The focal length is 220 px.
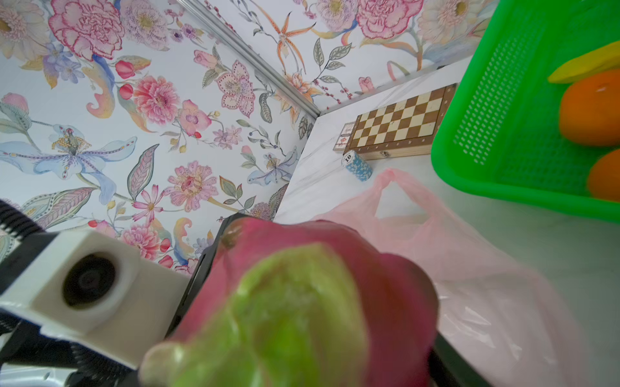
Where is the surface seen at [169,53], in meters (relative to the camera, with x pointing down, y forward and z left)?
(-0.370, 0.658, 0.403)

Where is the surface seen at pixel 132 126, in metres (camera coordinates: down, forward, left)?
(-0.150, 0.617, 0.481)

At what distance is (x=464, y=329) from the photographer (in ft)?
0.86

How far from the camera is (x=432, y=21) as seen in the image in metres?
0.46

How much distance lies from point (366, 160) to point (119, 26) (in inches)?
29.55

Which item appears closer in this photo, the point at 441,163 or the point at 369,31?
the point at 441,163

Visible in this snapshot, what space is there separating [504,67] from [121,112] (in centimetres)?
84.3

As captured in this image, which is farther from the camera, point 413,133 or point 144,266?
point 413,133

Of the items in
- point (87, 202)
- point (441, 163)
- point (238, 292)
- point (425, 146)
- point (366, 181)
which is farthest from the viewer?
point (87, 202)

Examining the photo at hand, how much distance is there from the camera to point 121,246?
0.355ft

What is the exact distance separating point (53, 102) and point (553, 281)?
97.2cm

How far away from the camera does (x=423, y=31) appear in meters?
0.48

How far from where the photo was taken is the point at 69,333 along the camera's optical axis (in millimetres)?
90

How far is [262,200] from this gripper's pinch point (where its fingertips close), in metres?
0.75

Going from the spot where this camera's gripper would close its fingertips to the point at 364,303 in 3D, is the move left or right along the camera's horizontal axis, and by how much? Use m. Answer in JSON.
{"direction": "right", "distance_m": 0.019}

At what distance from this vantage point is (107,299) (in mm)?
102

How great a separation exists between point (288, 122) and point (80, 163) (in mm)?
636

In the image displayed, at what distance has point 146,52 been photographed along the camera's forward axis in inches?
24.76

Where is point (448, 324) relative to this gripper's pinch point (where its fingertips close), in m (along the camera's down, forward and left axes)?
(0.120, 0.182, -0.189)

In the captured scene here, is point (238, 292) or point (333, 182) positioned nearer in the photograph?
point (238, 292)

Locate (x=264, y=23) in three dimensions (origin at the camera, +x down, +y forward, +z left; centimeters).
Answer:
(-44.5, 64.5, 11.1)

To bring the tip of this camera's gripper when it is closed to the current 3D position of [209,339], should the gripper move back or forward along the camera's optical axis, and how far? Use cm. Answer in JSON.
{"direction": "back", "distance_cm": 3.5}

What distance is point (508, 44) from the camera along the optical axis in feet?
1.00

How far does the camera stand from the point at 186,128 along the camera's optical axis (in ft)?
2.26

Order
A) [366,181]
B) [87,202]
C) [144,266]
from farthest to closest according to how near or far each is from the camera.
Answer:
[87,202] → [366,181] → [144,266]

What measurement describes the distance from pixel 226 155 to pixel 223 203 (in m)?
0.16

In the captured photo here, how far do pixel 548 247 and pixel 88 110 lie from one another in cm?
92.7
